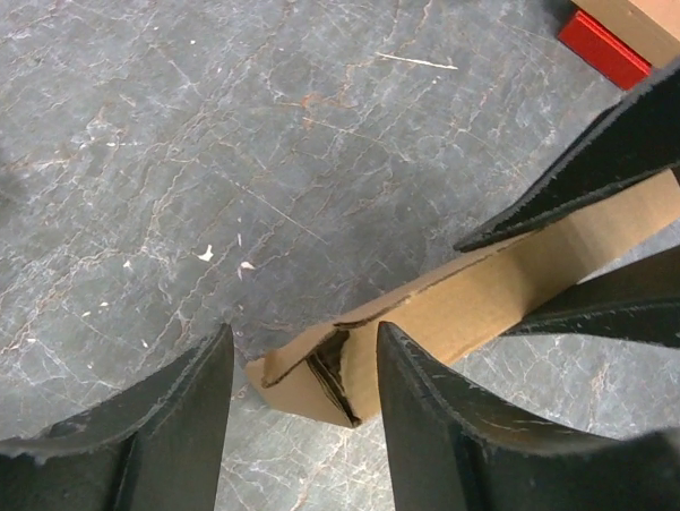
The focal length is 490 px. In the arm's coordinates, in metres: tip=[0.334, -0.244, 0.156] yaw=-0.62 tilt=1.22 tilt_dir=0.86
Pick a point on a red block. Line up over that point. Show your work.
Red block: at (590, 40)
Going straight down, the gripper lands at: (294, 343)
Error right in the image: about 0.281 m
Error up in the image: about 0.290 m
Image right, in the arm's axes = (cos(yaw), sin(yaw)) = (cos(-0.62), sin(-0.62)) = (0.814, -0.581)
Image up, in the arm's axes = (-sin(yaw), cos(yaw)) = (0.581, 0.814)
Move = error right * image right + error up * image up = 0.281 * (0.814, -0.581) + 0.290 * (0.581, 0.814) = (0.397, 0.073) m
New position = tip + move = (0.334, -0.244) + (0.397, 0.073) = (0.731, -0.171) m
Distance to move = sqrt(0.397^2 + 0.073^2) = 0.404 m
Lined up to begin with (within 0.02 m)? 0.404 >= 0.02, so no
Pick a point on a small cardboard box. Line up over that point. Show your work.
Small cardboard box: at (470, 299)
Going straight down, the gripper lands at: (294, 343)
Error right in the image: about 0.061 m
Error up in the image: about 0.016 m
Image right, in the arm's axes = (cos(yaw), sin(yaw)) = (cos(-0.62), sin(-0.62)) = (0.814, -0.581)
Image up, in the arm's axes = (-sin(yaw), cos(yaw)) = (0.581, 0.814)
Move = error right * image right + error up * image up = 0.061 * (0.814, -0.581) + 0.016 * (0.581, 0.814) = (0.059, -0.022) m
New position = tip + move = (0.334, -0.244) + (0.059, -0.022) = (0.393, -0.266) m
Distance to move = sqrt(0.059^2 + (-0.022)^2) = 0.063 m
Lined up to begin with (within 0.02 m)? 0.063 >= 0.02, so no
